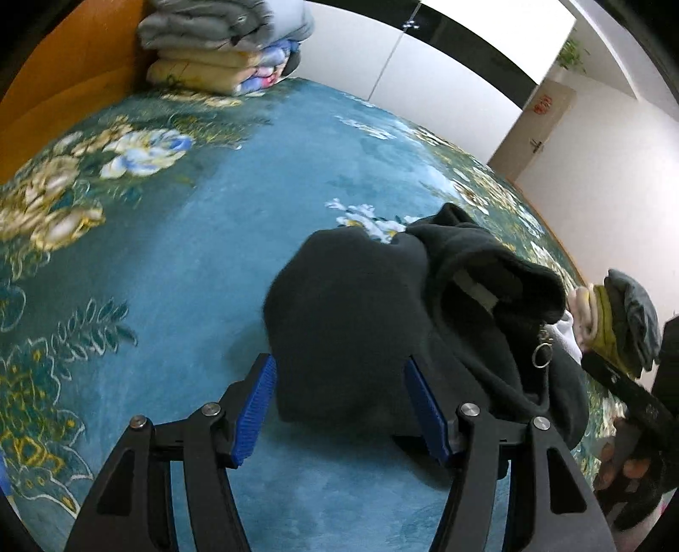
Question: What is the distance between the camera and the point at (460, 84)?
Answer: 1190 millimeters

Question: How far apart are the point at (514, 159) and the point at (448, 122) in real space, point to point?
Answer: 1851 millimeters

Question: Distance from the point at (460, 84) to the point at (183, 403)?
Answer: 2027 millimeters

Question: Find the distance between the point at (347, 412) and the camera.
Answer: 140 millimeters

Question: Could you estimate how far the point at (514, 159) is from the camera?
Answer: 2442 millimeters

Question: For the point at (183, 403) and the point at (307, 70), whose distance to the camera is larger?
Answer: The point at (307, 70)

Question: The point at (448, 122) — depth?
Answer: 1426 millimeters

